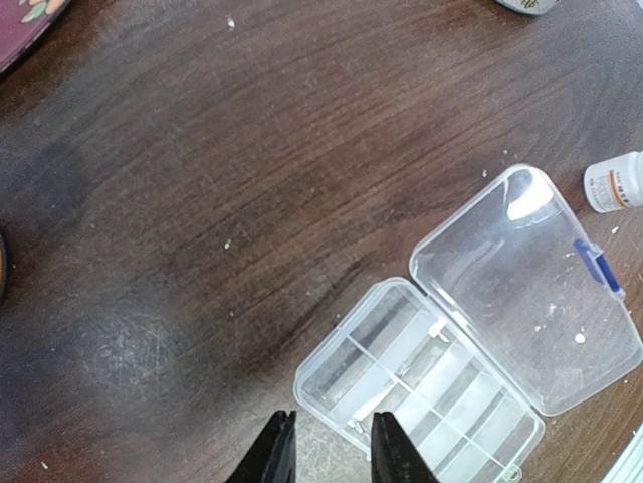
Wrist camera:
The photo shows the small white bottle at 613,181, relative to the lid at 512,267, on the right.
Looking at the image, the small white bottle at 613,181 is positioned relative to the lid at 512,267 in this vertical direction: up.
